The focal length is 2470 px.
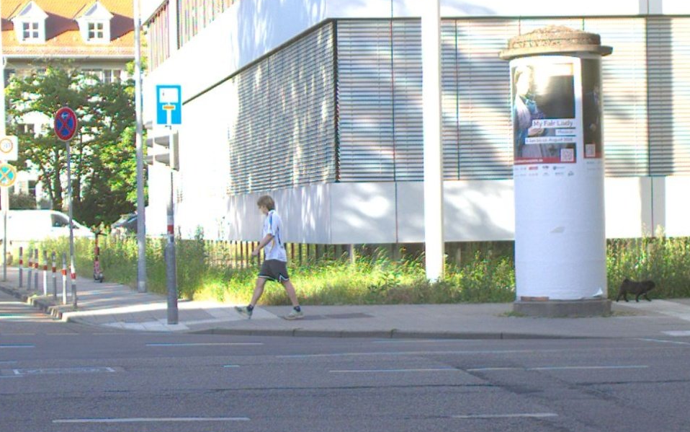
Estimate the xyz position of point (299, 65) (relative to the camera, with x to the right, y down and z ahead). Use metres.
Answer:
(-1.04, -3.37, 55.79)

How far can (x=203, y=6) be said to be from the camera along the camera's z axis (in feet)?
260

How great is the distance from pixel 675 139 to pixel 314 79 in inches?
350

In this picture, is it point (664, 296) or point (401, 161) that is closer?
point (664, 296)

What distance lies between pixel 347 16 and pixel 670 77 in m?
6.41

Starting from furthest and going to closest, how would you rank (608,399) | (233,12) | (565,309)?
(233,12)
(565,309)
(608,399)

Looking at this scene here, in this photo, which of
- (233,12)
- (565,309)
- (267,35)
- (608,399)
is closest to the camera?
(608,399)

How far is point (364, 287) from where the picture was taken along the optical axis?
41.1 metres

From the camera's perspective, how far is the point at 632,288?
40.5 meters

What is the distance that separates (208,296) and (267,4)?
54.7 ft

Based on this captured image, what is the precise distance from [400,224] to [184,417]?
28156 mm

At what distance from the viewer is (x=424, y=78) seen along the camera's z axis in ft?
155

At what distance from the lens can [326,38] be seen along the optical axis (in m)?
51.1

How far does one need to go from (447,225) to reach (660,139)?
450cm

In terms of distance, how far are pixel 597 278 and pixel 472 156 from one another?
11.4 meters

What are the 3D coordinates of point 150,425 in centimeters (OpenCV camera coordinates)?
(-144, 154, 1829)

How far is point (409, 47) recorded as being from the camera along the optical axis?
155 feet

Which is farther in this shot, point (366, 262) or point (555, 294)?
point (366, 262)

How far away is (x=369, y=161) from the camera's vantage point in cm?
4717

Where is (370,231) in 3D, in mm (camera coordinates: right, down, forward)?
(487, 299, 47018)

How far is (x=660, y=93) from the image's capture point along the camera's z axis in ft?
157

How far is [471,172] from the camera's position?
47.5 m
